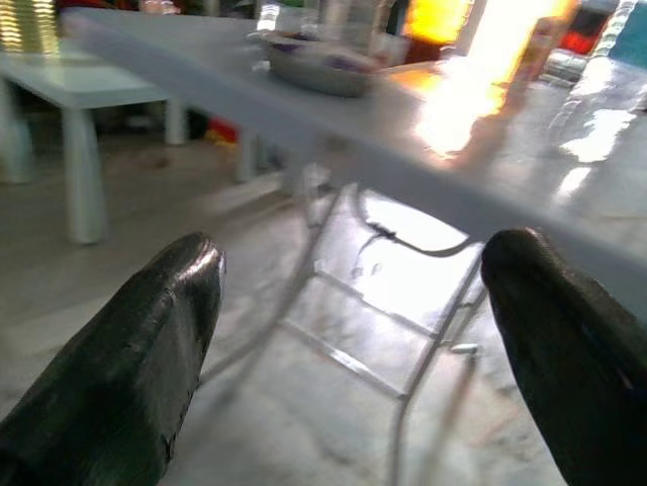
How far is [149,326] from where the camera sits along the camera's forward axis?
6.5cm

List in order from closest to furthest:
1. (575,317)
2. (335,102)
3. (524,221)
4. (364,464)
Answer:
(575,317) < (524,221) < (335,102) < (364,464)

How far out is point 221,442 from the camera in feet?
2.776

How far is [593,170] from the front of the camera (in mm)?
415

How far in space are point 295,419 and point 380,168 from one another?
744 mm

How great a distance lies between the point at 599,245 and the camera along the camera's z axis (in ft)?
0.938

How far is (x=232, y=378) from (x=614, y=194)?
0.845 meters

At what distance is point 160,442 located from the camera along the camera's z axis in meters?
0.070

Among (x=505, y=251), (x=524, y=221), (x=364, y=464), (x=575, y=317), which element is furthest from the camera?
(x=364, y=464)

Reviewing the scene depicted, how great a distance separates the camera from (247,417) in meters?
0.894

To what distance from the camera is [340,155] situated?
357mm

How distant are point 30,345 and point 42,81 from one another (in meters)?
0.645

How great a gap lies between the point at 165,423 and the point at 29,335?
109.1 cm

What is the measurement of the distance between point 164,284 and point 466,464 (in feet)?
3.375

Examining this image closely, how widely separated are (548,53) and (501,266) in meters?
0.460

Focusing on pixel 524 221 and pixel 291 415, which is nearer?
pixel 524 221

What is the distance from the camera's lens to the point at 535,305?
0.081m

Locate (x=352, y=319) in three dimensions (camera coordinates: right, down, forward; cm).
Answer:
(8.1, 23.8, 120.3)

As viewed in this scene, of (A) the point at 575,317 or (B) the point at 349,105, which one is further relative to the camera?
(B) the point at 349,105

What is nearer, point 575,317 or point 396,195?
point 575,317

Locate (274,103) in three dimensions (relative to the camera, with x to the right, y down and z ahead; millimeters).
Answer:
(-46, -122, 375)

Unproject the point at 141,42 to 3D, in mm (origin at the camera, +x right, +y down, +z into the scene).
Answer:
(-196, -209, 436)

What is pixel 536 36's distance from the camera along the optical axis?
44.6 centimetres
